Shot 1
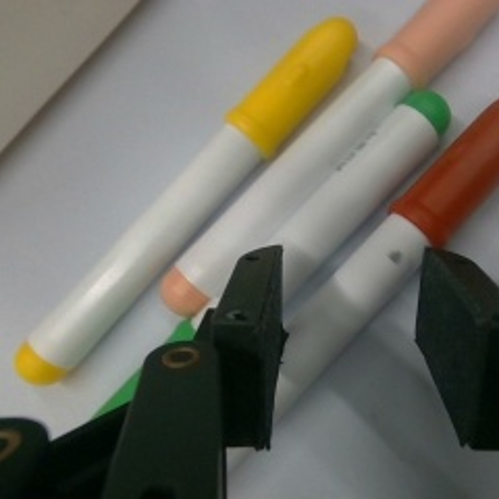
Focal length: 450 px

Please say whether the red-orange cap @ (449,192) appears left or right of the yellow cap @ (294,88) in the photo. right
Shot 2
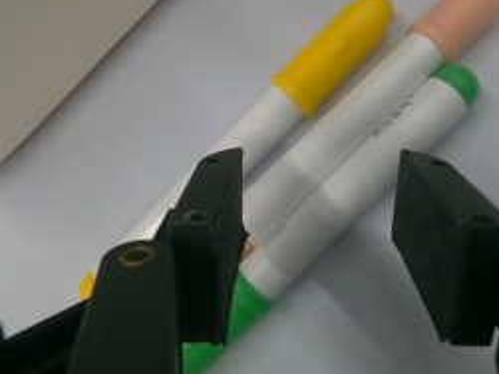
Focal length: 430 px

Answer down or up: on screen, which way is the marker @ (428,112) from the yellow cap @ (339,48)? down
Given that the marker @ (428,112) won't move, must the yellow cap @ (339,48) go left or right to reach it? right
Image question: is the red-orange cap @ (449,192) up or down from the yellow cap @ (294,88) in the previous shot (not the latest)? down
